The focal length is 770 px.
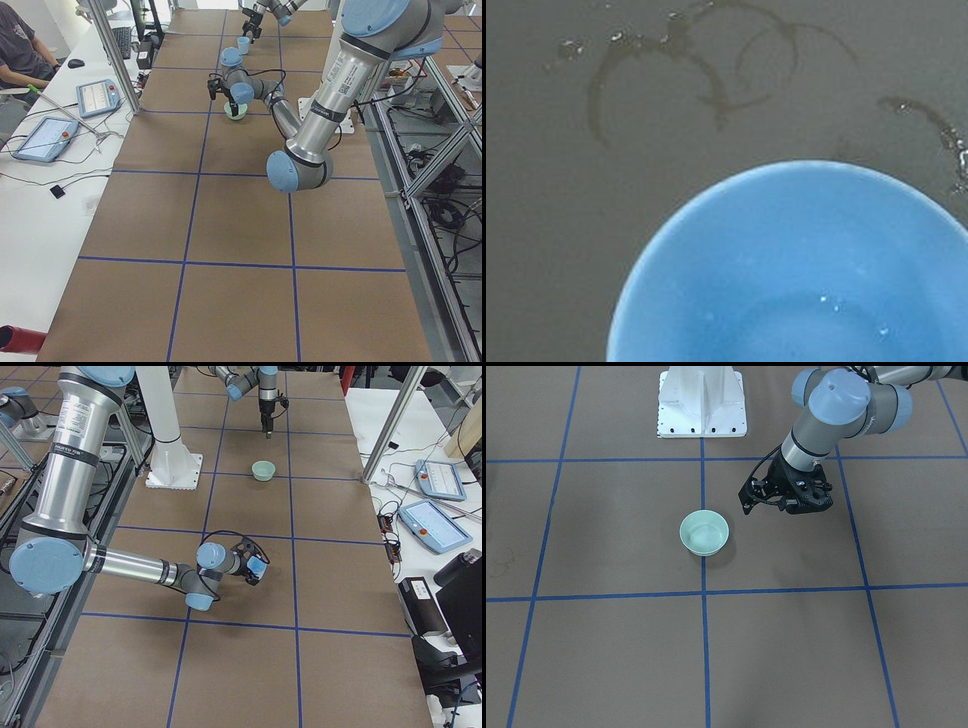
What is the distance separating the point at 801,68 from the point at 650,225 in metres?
0.08

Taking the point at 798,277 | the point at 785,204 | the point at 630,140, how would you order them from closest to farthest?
the point at 785,204 → the point at 798,277 → the point at 630,140

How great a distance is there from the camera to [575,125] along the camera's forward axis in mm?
265

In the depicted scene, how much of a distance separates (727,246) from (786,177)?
0.086ft

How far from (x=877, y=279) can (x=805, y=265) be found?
1.9 centimetres

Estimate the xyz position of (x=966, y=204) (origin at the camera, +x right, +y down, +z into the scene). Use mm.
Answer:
(76, 7, 244)

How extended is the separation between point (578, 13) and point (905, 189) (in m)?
0.17

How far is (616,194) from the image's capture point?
0.834ft

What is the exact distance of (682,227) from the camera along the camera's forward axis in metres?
0.16

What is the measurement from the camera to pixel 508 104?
0.27 meters

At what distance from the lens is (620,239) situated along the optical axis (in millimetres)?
248

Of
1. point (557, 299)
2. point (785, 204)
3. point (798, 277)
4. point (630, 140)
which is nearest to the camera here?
point (785, 204)

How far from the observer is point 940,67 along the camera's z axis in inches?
10.40

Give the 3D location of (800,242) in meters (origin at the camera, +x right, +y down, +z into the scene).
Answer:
(0.018, 0.015, 0.191)

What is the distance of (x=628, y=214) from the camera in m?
0.25

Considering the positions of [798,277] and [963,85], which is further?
[963,85]

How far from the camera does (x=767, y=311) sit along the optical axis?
8.72 inches

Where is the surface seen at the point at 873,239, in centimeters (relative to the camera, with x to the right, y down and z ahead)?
(3.4, 1.3, 17.9)

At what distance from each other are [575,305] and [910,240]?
0.11 metres

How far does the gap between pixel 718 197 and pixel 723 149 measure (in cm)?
9.6

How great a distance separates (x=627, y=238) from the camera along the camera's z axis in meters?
0.25

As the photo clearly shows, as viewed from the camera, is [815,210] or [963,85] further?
[963,85]
